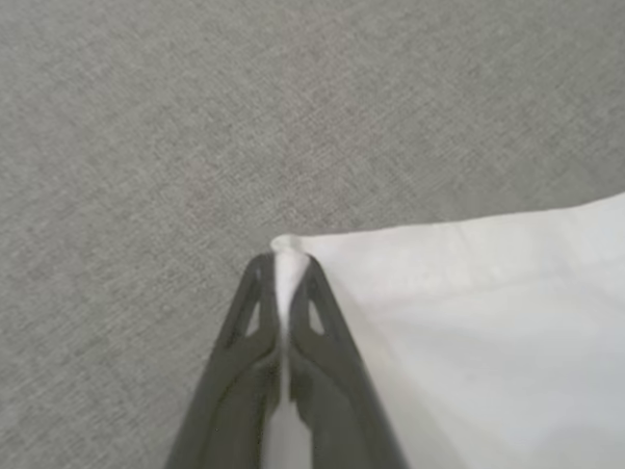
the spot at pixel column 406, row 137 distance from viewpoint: 0.142 m
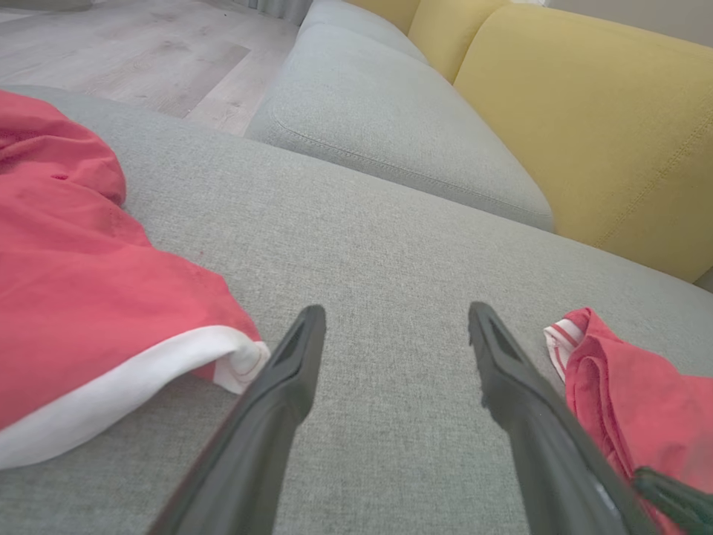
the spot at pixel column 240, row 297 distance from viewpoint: 0.203 m
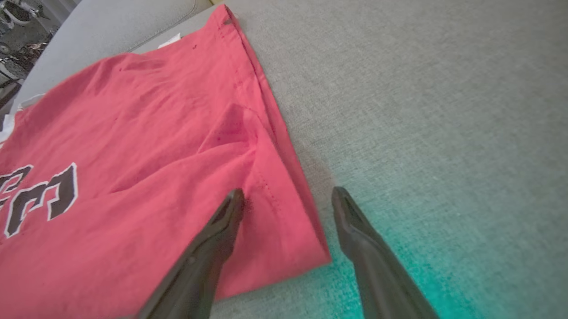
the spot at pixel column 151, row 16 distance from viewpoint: 0.441 m
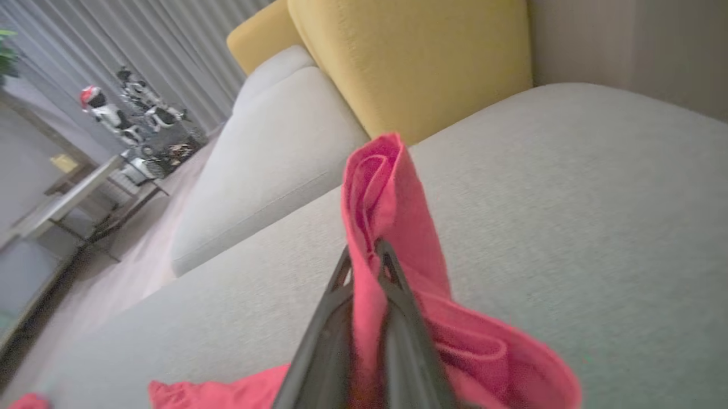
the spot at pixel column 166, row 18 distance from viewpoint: 2.723 m
